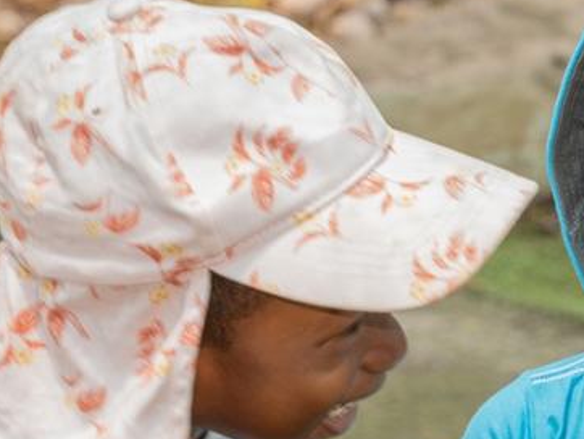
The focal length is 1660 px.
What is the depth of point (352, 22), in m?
7.301
